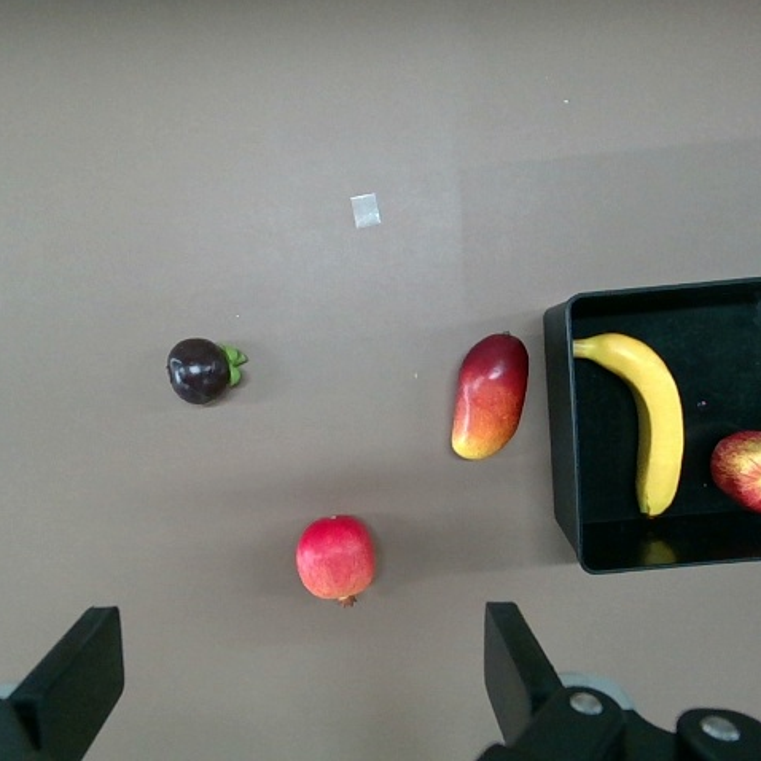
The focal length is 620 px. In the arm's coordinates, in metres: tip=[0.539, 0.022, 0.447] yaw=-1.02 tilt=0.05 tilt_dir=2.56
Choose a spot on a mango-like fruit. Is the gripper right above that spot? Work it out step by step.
Mango-like fruit: at (494, 366)
Where the gripper would land: (354, 399)
Gap right in the image ≈ 0.128 m
Gap up in the image ≈ 0.033 m
Image right, in the arm's axes = (cos(yaw), sin(yaw)) = (cos(-1.02), sin(-1.02)) = (0.523, -0.852)
Image up, in the arm's axes = (-sin(yaw), cos(yaw)) = (0.852, 0.523)
Move = gap right · image right + gap up · image up = 0.128 · (0.523, -0.852) + 0.033 · (0.852, 0.523) = (0.095, -0.092) m
Goal = tip + move = (0.539, 0.022) + (0.095, -0.092) = (0.634, -0.070) m
Length of the move = √(0.095² + (-0.092)²) = 0.132 m
Lined up (within 0.02 m)? 0.132 ≥ 0.02, so no
